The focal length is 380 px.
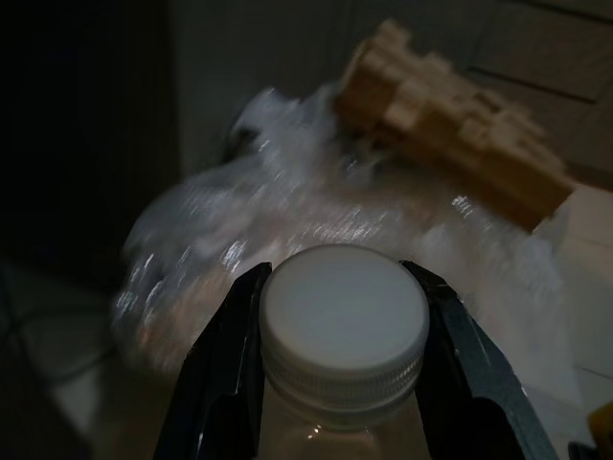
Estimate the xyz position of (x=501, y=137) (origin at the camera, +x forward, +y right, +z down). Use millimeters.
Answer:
(506, 264, -125)

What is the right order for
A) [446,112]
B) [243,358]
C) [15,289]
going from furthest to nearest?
[15,289] → [446,112] → [243,358]

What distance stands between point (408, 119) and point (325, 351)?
45.6 centimetres

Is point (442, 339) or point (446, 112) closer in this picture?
point (442, 339)

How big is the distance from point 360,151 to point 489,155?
0.165 metres

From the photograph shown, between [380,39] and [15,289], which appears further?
[15,289]

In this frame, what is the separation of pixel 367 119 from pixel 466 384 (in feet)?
1.480

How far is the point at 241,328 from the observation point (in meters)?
0.077

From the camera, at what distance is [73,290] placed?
85.3 cm

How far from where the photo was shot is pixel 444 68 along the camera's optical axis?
63.9 cm

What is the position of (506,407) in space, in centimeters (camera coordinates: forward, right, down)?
(6.3, 3.4, 2.9)

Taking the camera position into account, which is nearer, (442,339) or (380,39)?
(442,339)

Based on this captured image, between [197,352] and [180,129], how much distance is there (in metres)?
0.460

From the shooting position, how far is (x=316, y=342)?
0.238ft

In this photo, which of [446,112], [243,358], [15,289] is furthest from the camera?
[15,289]

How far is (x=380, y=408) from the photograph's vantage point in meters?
0.075

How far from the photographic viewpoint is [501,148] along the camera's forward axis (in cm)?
48.6

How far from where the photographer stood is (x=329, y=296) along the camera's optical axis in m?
0.081

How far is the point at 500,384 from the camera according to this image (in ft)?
0.216

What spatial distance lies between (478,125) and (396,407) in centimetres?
49.8

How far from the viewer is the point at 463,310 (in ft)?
0.258

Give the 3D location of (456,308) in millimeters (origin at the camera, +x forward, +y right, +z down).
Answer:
(79, 32, 16)

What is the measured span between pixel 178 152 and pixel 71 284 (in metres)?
0.534
